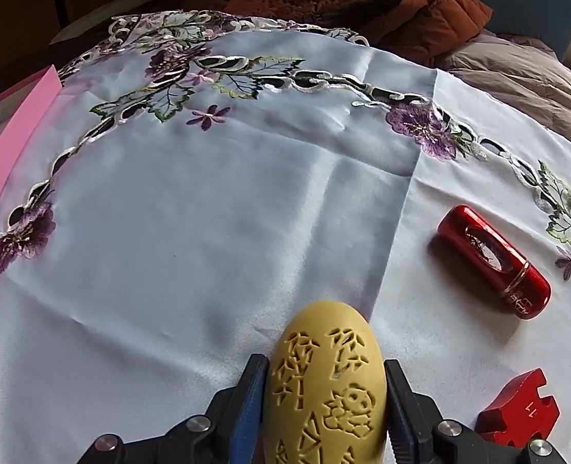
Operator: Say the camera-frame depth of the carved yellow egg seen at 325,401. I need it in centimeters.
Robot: Looks like 8.5cm.
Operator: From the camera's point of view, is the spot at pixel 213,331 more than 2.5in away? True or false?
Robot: true
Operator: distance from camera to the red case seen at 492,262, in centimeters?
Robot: 13.4cm, roughly.
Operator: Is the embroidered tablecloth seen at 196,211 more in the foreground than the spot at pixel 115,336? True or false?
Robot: false
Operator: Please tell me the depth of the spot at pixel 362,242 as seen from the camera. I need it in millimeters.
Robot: It's 152mm away.
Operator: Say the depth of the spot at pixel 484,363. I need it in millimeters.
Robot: Maybe 119mm.
